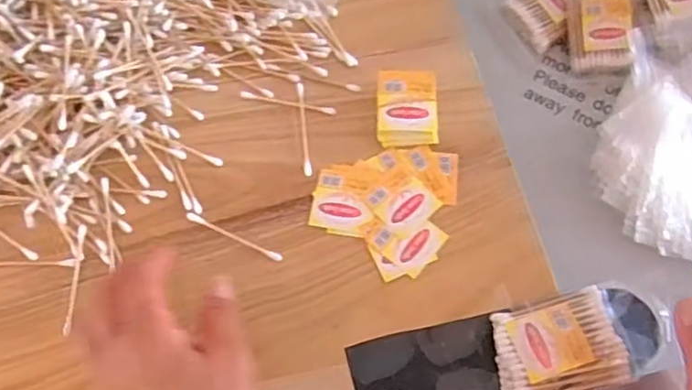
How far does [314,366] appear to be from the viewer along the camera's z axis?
38.5 centimetres

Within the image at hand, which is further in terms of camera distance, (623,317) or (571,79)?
(571,79)

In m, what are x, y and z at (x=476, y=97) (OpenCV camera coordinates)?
(0.096, -0.070, 0.449)

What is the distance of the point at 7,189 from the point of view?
42.1 cm

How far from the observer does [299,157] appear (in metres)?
0.44

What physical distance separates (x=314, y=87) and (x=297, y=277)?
14.2 centimetres

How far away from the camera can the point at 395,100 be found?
0.44 m

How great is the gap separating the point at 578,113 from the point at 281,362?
32.0 centimetres

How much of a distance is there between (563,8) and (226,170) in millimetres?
314

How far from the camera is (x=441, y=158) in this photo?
1.431ft

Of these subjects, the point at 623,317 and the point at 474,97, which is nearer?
the point at 623,317

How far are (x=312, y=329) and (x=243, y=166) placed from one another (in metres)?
0.12

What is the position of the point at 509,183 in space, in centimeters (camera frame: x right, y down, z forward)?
(11.6, -0.7, 43.1)

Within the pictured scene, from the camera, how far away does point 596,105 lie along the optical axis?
0.51 meters

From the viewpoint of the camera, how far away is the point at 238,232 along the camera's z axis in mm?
418

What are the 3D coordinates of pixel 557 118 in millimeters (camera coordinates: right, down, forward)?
(176, -63, 509)

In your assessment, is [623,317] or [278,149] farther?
[278,149]

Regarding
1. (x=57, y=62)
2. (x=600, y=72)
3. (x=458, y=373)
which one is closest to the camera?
(x=458, y=373)

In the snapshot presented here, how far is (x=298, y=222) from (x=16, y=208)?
18.9 centimetres

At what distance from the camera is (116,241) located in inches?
16.27

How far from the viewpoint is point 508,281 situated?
40.3cm

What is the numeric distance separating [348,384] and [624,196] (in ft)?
0.81

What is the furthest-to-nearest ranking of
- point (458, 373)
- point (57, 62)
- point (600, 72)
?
point (600, 72) → point (57, 62) → point (458, 373)
